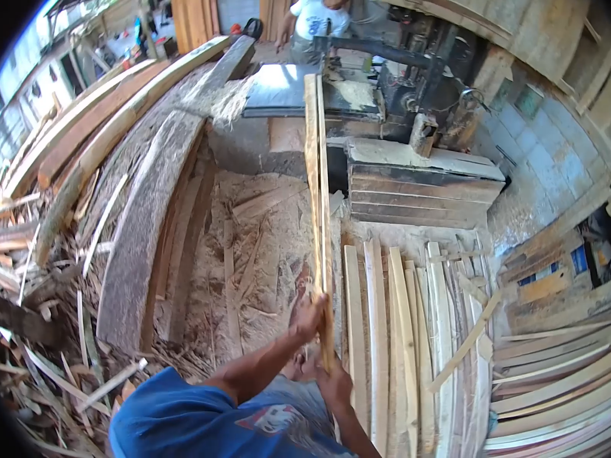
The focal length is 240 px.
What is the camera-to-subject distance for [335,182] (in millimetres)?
1816

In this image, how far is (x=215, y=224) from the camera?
1.594 meters

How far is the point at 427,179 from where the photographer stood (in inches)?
49.87

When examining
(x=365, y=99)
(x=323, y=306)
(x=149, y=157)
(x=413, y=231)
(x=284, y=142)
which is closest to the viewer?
(x=323, y=306)

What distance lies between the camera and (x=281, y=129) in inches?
57.05

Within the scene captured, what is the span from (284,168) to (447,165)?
112.1cm

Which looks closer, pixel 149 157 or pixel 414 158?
pixel 149 157

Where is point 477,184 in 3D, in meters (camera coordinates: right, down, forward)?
(1.144, -0.313, 1.238)

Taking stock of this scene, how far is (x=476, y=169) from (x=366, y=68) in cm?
107.2

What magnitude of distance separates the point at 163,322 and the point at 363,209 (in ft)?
4.864

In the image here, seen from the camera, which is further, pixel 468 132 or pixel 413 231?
pixel 413 231

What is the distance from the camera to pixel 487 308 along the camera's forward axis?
1335 mm

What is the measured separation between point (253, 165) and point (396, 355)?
1.696 meters

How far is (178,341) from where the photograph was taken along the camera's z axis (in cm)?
113.3

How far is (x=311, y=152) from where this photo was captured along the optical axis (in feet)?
2.874

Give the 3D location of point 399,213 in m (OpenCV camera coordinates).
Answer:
(0.695, -0.118, 1.648)

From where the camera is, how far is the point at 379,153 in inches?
50.39

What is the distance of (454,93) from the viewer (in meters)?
1.125

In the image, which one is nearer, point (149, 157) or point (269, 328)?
point (149, 157)

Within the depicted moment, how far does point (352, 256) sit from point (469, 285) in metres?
0.976

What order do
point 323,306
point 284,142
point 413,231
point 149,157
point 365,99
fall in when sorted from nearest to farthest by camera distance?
1. point 323,306
2. point 149,157
3. point 365,99
4. point 284,142
5. point 413,231

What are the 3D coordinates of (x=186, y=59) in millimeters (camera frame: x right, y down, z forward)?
(-1220, -1697, 1654)

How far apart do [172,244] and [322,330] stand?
3.566 ft
